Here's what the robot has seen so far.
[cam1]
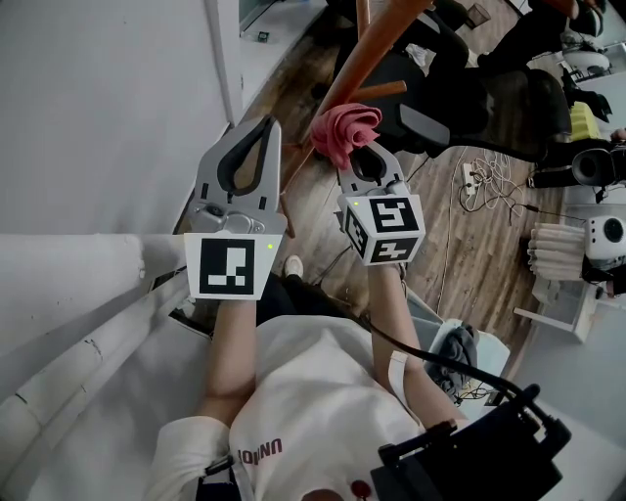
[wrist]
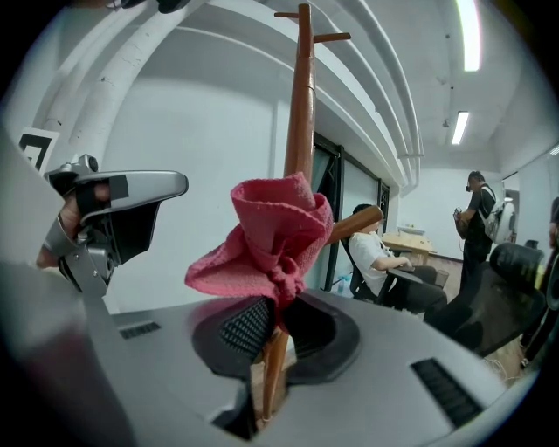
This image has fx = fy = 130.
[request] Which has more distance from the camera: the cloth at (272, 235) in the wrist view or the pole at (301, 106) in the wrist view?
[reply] The pole is the farther one.
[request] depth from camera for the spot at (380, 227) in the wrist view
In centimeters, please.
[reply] 237.8cm.
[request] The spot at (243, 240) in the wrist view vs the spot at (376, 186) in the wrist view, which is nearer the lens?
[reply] the spot at (243, 240) in the wrist view
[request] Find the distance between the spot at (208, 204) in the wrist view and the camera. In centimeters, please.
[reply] Looks like 42.5cm.
